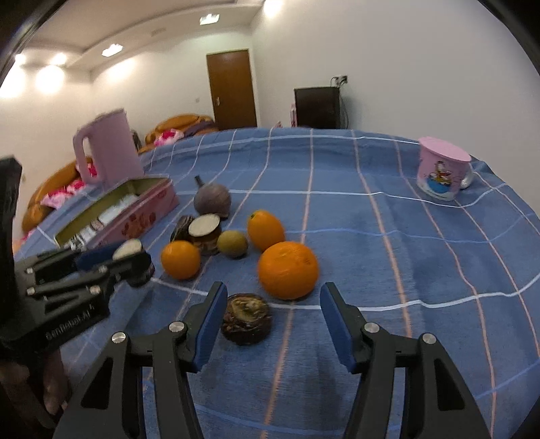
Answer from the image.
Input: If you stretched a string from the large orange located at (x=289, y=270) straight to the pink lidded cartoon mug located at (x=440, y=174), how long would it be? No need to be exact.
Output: Best guess: 0.29 m.
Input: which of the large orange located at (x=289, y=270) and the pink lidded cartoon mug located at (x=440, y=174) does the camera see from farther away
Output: It would be the pink lidded cartoon mug.
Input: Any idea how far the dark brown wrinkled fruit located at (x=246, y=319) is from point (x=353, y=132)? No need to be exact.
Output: approx 0.41 m
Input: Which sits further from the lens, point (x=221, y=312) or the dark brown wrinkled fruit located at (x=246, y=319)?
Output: The dark brown wrinkled fruit located at (x=246, y=319) is deeper.
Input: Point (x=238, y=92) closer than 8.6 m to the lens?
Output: Yes.
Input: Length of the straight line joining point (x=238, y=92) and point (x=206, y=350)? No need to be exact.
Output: About 4.61 m.
